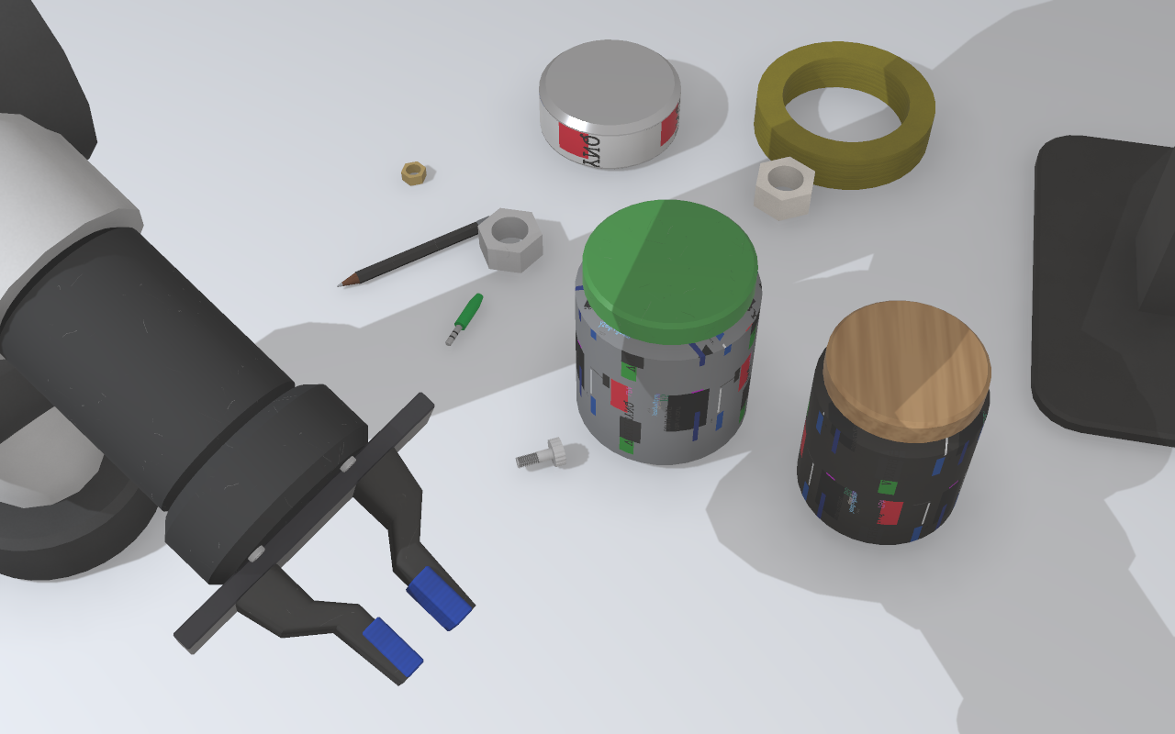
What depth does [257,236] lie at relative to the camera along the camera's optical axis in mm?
836

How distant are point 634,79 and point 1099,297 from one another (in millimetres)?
294

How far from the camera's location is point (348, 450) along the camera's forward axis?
15.35 inches

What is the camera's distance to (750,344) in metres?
0.691

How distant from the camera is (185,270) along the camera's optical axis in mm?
820

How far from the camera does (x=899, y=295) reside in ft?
2.646

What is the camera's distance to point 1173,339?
30.46 inches

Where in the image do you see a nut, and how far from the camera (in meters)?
(784, 177), 0.854 meters

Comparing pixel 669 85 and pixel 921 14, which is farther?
pixel 921 14

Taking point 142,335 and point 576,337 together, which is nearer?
point 142,335

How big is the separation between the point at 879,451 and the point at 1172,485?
185mm

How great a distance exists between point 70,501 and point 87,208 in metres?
0.331

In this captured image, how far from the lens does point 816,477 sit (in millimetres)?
692

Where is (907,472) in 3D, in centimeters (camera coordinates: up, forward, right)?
(-4.7, 65.2, 14.3)

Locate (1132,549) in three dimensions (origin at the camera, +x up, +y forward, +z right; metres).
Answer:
(-0.088, 0.705, 0.264)

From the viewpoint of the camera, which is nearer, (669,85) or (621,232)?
(621,232)

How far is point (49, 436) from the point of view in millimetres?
650

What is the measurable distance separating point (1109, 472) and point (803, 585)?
0.173 meters
